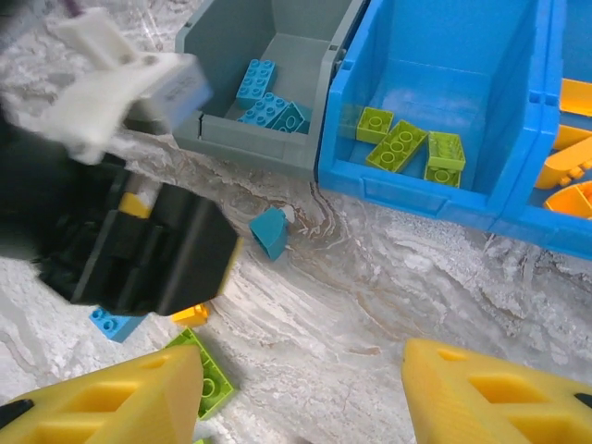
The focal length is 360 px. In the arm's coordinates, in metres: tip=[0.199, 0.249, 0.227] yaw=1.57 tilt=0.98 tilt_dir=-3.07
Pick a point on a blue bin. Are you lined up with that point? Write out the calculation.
Blue bin: pixel (457, 67)
Spot straight below the gripper: (332, 409)
Offset right in the picture ≈ 0.172 m
Offset up in the picture ≈ 0.355 m
Picture right, in the arm's axes = (cos(yaw), sin(yaw)) = (cos(1.57), sin(1.57)) = (0.001, 1.000)
Picture up, in the arm's axes = (-sin(yaw), cos(yaw)) = (-1.000, 0.001)
Move = offset right × picture right + offset up × picture up = 0.172 × (0.001, 1.000) + 0.355 × (-1.000, 0.001) = (-0.355, 0.172) m
Goal = tip + move = (0.199, 0.249) + (-0.355, 0.172) = (-0.156, 0.421) m
Distance to move = √((-0.355)² + 0.172²) = 0.394 m
Lined up (within 0.02 m)? 0.394 ≥ 0.02, so no
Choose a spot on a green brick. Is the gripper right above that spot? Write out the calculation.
Green brick: pixel (398, 148)
Spot straight below the gripper: (332, 409)
Offset right in the picture ≈ 0.082 m
Offset up in the picture ≈ 0.229 m
Picture right, in the arm's axes = (cos(yaw), sin(yaw)) = (cos(1.57), sin(1.57)) = (0.001, 1.000)
Picture up, in the arm's axes = (-sin(yaw), cos(yaw)) = (-1.000, 0.001)
Move = offset right × picture right + offset up × picture up = 0.082 × (0.001, 1.000) + 0.229 × (-1.000, 0.001) = (-0.229, 0.082) m
Goal = tip + move = (0.199, 0.249) + (-0.229, 0.082) = (-0.030, 0.331) m
Distance to move = √((-0.229)² + 0.082²) = 0.243 m
Lined up (within 0.02 m)? 0.243 ≥ 0.02, so no
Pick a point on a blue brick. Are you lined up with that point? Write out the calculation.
Blue brick: pixel (116, 327)
Spot straight below the gripper: (332, 409)
Offset right in the picture ≈ -0.176 m
Offset up in the picture ≈ 0.063 m
Picture right, in the arm's axes = (cos(yaw), sin(yaw)) = (cos(1.57), sin(1.57)) = (0.001, 1.000)
Picture up, in the arm's axes = (-sin(yaw), cos(yaw)) = (-1.000, 0.001)
Move = offset right × picture right + offset up × picture up = -0.176 × (0.001, 1.000) + 0.063 × (-1.000, 0.001) = (-0.063, -0.176) m
Goal = tip + move = (0.199, 0.249) + (-0.063, -0.176) = (0.136, 0.073) m
Distance to move = √((-0.063)² + (-0.176)²) = 0.187 m
Lined up (within 0.02 m)? 0.187 ≥ 0.02, so no
